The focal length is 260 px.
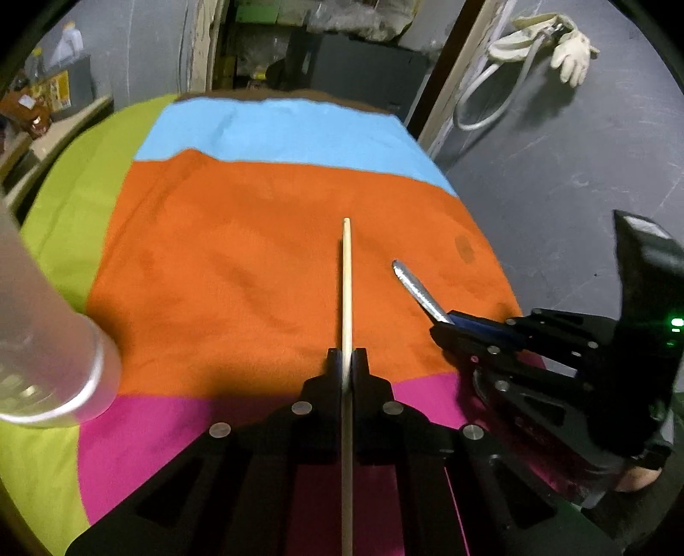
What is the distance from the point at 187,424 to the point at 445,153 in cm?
96.9

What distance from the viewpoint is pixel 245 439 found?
6.6 centimetres

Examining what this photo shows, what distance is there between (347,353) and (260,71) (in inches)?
72.48

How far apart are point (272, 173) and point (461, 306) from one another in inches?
7.33

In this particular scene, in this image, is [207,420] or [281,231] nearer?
[207,420]

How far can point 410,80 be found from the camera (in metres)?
0.841

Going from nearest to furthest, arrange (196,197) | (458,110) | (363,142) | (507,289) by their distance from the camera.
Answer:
1. (196,197)
2. (507,289)
3. (363,142)
4. (458,110)

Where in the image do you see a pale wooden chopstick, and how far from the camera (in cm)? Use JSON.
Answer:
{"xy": [346, 274], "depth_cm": 15.6}

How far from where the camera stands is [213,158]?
18.9cm

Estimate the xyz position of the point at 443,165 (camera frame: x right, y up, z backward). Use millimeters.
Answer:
(360, 444, -824)

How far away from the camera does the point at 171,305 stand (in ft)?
0.416

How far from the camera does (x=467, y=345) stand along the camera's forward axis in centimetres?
14.5

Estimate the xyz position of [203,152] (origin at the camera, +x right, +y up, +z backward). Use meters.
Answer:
(-0.124, 0.120, -0.185)

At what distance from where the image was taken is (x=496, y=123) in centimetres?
59.5

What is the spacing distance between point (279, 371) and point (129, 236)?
140mm

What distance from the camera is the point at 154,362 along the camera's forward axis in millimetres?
108

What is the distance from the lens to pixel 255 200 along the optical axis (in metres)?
0.181

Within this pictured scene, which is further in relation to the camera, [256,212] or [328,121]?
[328,121]
